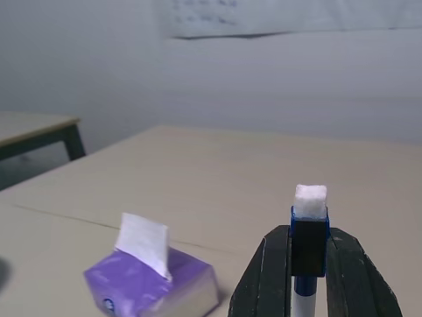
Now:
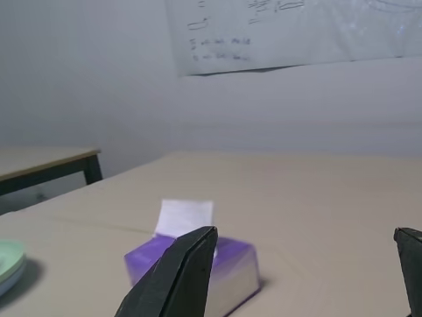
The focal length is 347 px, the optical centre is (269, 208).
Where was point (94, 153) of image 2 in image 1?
[73, 123]
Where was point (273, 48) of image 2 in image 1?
[261, 13]
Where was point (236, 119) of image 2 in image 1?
[222, 88]
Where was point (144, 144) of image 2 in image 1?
[128, 110]
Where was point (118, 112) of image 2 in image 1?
[99, 75]
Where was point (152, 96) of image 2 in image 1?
[134, 59]
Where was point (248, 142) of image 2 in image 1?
[234, 112]
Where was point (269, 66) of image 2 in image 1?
[256, 32]
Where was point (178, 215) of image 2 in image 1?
[137, 231]
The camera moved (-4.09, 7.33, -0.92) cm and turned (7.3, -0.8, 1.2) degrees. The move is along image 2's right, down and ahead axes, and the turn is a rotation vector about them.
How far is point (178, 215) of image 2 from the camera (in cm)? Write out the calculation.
Match in image 1: (137, 231)
Lens distortion: small
Without the rotation = (137, 231) rotated by (-7.3, 0.8, -1.2) degrees = (141, 279)
Parallax in y = 279 − 215 = 64 px
Pixels from centre = 279 − 208 = 71 px
Depth = (focal length × move down − pixels from centre × move ahead) / parallax = (347 × 7.33 − 71 × (-0.92)) / 64 = (2543.51 − (-65.32)) / 64 = 2608.83 / 64 = 40.8 cm
